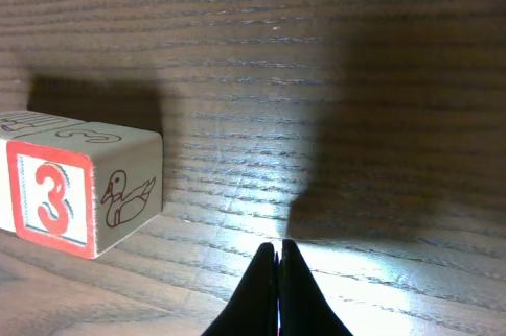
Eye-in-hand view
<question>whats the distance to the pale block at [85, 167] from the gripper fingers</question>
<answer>About 0.056 meters.</answer>
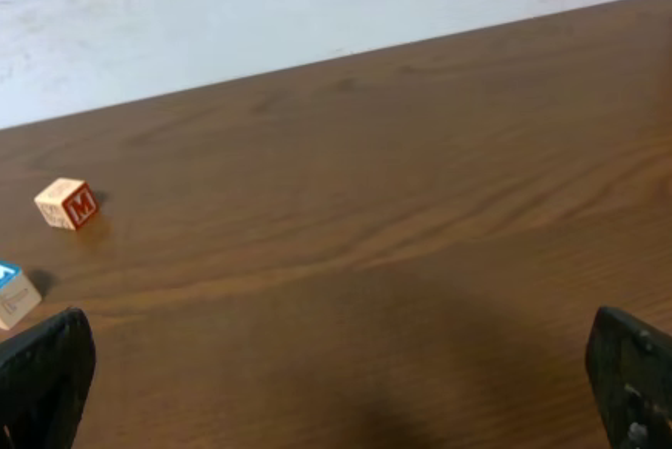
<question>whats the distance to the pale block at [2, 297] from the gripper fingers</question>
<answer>About 0.317 meters.</answer>
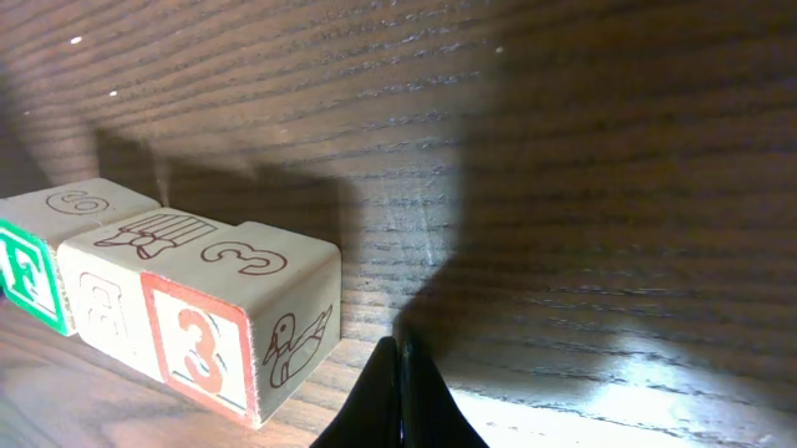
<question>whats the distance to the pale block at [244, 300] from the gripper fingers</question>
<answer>About 0.041 meters.</answer>
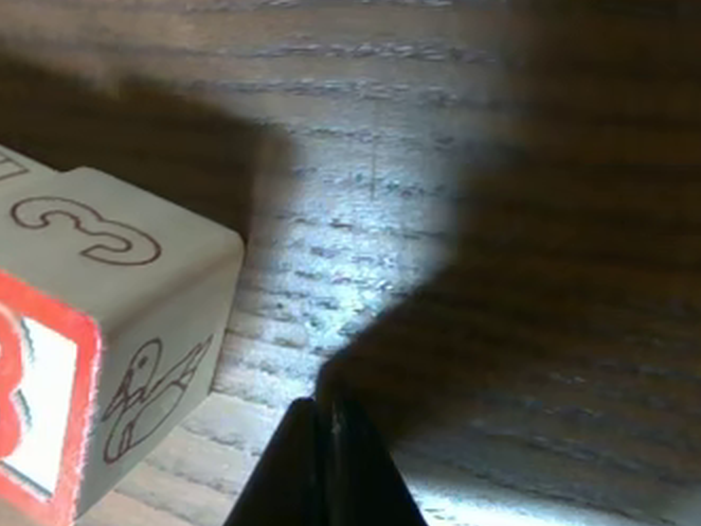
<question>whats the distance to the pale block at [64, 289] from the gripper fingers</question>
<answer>About 0.043 meters.</answer>
